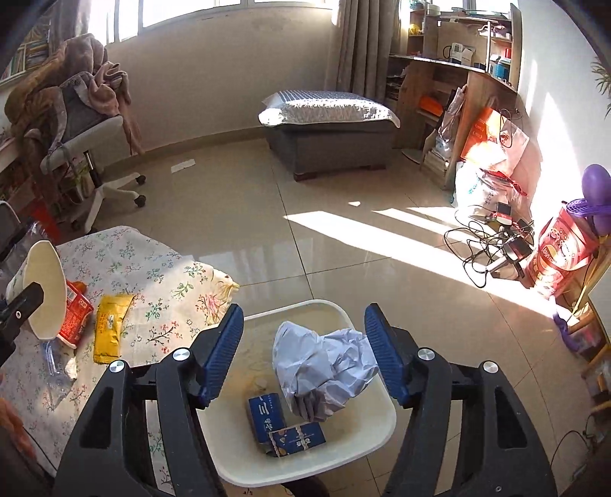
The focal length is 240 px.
more remote of the spot at pixel (499, 165) and the spot at pixel (446, 146) = The spot at pixel (446, 146)
the spot at pixel (322, 231) depth = 843 mm
range the spot at pixel (466, 375) to the spot at pixel (499, 165) = 1158 mm
range to the spot at pixel (466, 375) = 67 mm
nearer to lens (the spot at pixel (490, 318) / the spot at pixel (412, 160)) = The spot at pixel (490, 318)
range the spot at pixel (326, 76) to the spot at pixel (322, 231) = 1165 mm
the spot at pixel (326, 76) distance from viewpoint = 1256 mm
